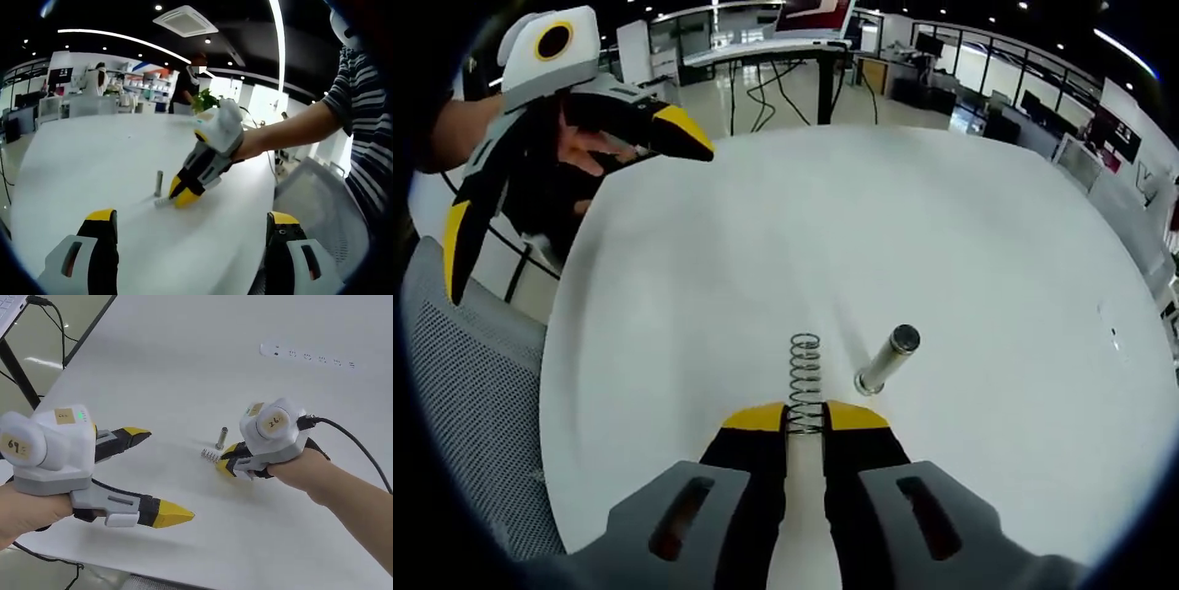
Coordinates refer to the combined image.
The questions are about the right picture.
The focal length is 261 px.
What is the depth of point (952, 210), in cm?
23.5
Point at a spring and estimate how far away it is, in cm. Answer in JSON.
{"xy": [806, 363], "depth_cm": 14.3}
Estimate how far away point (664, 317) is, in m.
0.160
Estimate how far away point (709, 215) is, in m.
0.224
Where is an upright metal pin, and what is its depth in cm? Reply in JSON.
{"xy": [888, 357], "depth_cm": 9.6}
